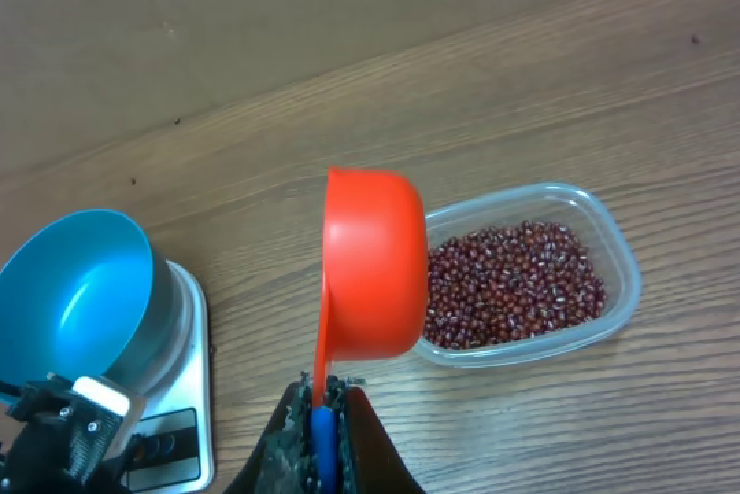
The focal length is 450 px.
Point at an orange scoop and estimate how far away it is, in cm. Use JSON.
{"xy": [373, 306], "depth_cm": 9.3}
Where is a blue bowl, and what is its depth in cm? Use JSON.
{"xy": [77, 308], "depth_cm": 42.6}
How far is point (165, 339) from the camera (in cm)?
37.2
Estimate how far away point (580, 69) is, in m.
0.455
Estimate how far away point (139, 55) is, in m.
0.497
